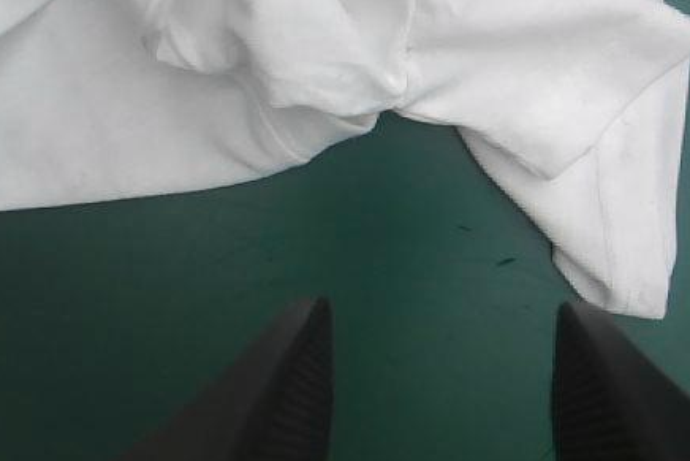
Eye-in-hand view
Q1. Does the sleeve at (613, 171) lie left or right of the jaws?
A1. right

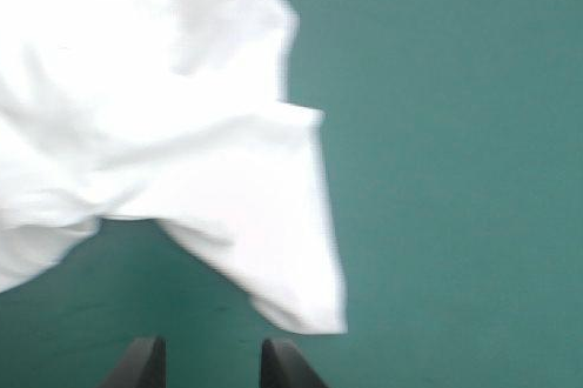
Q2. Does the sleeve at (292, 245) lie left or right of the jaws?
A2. right

